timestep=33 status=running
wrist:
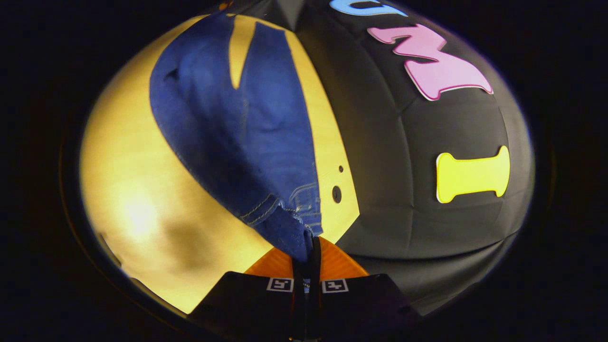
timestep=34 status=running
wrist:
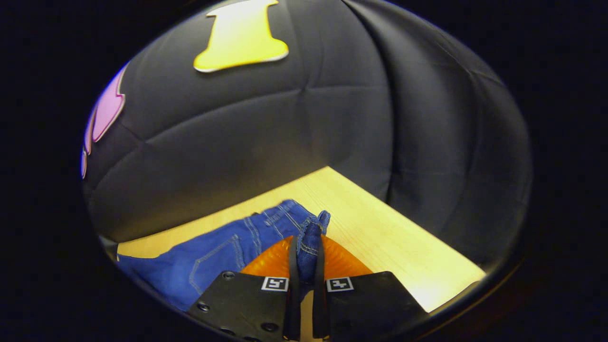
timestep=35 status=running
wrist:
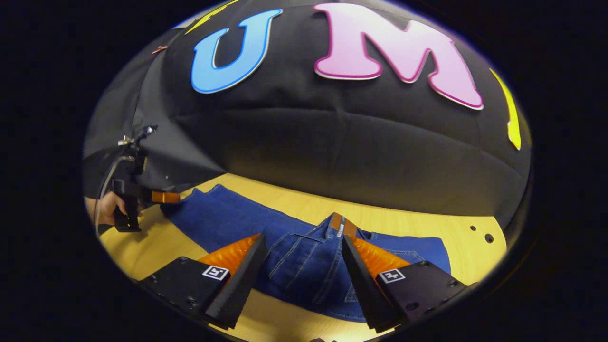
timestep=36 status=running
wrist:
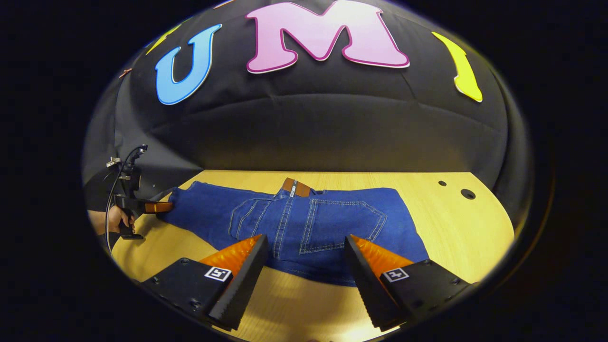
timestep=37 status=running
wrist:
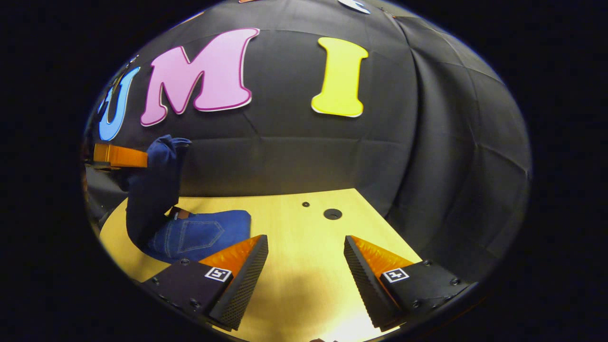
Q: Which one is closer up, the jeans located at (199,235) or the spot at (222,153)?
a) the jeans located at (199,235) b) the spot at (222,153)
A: a) the jeans located at (199,235)
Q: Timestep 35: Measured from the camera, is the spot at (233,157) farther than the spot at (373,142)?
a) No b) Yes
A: b) Yes
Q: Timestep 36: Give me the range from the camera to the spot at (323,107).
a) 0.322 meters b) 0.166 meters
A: a) 0.322 meters
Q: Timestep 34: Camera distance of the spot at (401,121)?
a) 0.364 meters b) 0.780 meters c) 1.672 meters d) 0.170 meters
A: a) 0.364 meters
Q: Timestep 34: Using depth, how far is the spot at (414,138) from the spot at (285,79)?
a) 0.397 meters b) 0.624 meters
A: a) 0.397 meters
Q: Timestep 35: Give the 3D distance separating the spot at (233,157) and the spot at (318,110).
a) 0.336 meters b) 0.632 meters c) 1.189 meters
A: a) 0.336 meters
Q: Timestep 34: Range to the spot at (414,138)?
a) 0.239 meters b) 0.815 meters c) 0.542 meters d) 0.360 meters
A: d) 0.360 meters
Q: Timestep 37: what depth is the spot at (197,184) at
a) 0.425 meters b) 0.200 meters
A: a) 0.425 meters
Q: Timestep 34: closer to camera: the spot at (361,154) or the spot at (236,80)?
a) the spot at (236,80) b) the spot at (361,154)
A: a) the spot at (236,80)
